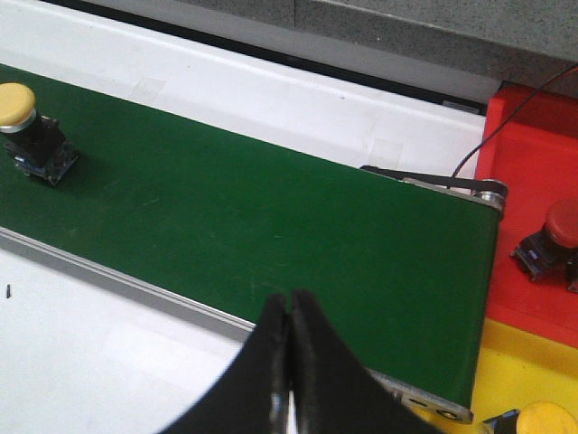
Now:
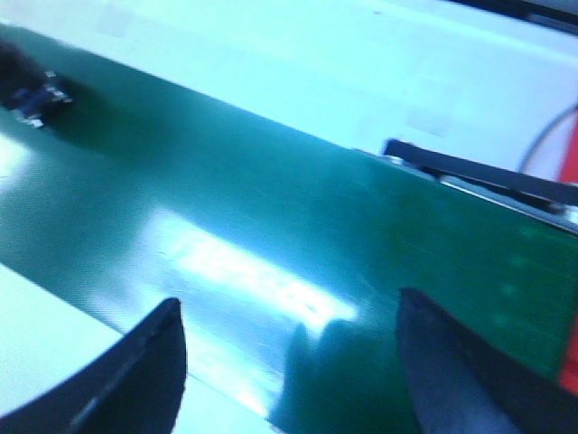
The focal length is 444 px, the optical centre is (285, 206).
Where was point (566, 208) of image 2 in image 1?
[482, 193]
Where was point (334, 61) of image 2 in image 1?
[314, 126]
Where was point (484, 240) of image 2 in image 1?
[434, 212]
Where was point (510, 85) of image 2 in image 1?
[435, 141]
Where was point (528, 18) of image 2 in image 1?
[441, 103]
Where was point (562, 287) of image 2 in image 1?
[486, 237]
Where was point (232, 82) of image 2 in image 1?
hidden
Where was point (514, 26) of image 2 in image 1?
[432, 107]
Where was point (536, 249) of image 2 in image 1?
[467, 216]
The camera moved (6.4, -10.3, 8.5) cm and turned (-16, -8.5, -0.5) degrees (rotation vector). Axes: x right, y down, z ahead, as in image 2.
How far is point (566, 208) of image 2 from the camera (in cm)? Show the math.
In image 1: (482, 193)
Lens distortion: small
With the camera's turn undone = (482, 193) rotated by (16, 8.5, 0.5) degrees = (581, 60)
Disparity in y = 60 − 208 = -148 px
Pixels from centre = 60 − 206 = -146 px
Depth = (focal length × move down − pixels from centre × move ahead) ÷ disparity = (444 × (-10.3) − (-146) × 8.5) ÷ (-148) = (-4573.2 − (-1241)) ÷ (-148) = -3332.2 ÷ (-148) = 22.5 cm
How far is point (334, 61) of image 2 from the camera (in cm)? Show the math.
In image 1: (314, 126)
Lens distortion: small
With the camera's turn undone = (314, 126) rotated by (16, 8.5, 0.5) degrees = (389, -16)
Disparity in y = -16 − 61 = -77 px
Pixels from centre = -16 − 206 = -222 px
Depth = (focal length × move down − pixels from centre × move ahead) ÷ disparity = (444 × (-10.3) − (-222) × 8.5) ÷ (-77) = (-4573.2 − (-1887)) ÷ (-77) = -2686.2 ÷ (-77) = 34.9 cm
